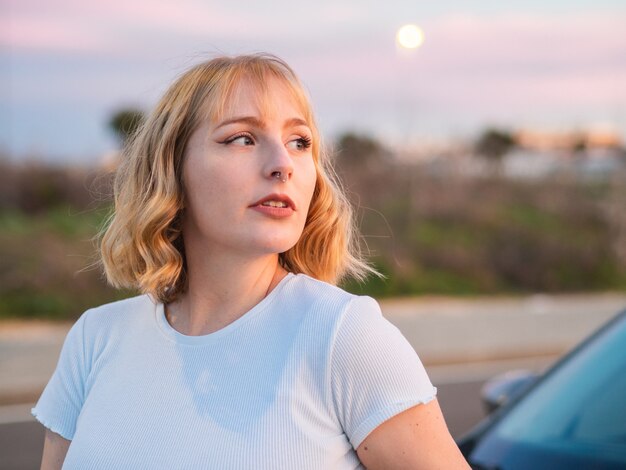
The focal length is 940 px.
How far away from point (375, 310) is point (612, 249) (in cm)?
1986

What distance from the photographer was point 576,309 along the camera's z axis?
13594 mm

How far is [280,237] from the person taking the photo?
1.80m

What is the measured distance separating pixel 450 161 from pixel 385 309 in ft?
29.0

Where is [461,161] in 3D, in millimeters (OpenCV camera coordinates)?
(3606, -1785, 22750)

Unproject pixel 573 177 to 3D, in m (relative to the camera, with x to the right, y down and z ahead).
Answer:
(6.66, -1.47, 23.95)

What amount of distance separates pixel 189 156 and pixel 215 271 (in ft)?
0.79

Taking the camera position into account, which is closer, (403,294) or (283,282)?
(283,282)

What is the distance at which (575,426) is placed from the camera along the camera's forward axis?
2.57m

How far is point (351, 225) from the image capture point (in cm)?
216

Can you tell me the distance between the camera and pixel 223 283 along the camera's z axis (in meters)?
1.89

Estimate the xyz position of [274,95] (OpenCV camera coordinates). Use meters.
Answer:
(-0.08, -0.28, 1.86)

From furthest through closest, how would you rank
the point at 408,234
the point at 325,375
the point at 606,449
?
1. the point at 408,234
2. the point at 606,449
3. the point at 325,375

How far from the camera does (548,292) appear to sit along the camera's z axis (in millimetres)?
18156

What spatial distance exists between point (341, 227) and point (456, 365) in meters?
8.71

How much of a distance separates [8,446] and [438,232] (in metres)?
14.1

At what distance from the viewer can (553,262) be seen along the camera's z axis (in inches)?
770

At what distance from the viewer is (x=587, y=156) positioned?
24.8 m

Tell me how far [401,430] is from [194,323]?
52cm

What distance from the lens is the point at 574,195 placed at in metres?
23.3

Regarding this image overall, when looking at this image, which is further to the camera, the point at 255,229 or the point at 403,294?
the point at 403,294

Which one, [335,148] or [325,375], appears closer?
[325,375]

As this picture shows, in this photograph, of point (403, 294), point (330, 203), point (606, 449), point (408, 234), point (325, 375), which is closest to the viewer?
point (325, 375)
